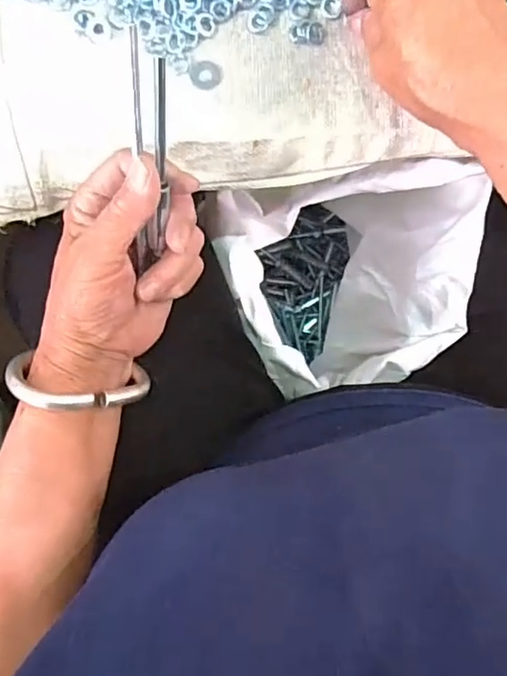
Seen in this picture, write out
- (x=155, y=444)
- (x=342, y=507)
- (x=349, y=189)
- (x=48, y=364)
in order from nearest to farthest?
(x=342, y=507) → (x=48, y=364) → (x=155, y=444) → (x=349, y=189)

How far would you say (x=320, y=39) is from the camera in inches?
14.13

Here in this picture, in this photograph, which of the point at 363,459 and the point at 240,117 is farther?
the point at 240,117

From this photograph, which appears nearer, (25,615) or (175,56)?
(25,615)

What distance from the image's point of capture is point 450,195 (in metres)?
0.491

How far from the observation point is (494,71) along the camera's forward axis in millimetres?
281

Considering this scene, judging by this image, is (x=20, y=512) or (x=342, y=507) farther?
(x=20, y=512)

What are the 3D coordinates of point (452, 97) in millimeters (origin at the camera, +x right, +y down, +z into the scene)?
(102, -123, 286)

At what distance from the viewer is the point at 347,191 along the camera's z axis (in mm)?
478

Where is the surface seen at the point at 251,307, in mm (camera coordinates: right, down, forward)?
(-2, -27, 496)

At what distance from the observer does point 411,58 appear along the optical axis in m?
0.290

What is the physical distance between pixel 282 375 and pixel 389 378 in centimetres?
10.1

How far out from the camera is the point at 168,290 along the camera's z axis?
34.1cm

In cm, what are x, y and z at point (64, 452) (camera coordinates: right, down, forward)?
(-10.6, 6.4, 32.5)

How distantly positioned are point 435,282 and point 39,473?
1.190 ft

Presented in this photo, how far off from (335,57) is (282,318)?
0.423m

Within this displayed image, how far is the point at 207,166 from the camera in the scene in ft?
1.217

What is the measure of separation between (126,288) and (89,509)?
132mm

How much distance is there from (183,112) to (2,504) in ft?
0.820

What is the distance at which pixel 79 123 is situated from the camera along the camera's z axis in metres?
0.356

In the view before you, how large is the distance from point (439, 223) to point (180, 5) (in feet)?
0.913

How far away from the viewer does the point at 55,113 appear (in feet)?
1.157

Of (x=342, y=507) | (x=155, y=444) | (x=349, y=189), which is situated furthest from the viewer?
(x=349, y=189)
